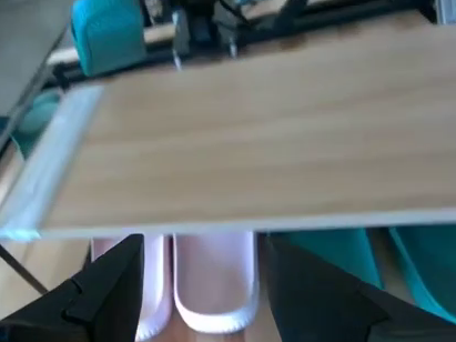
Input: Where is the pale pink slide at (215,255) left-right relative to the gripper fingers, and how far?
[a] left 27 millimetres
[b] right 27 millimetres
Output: [b] right 27 millimetres
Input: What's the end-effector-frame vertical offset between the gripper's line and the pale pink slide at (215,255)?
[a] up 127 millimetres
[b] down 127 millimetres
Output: [b] down 127 millimetres
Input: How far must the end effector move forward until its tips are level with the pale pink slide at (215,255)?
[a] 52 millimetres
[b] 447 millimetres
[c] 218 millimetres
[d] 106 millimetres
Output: [c] 218 millimetres
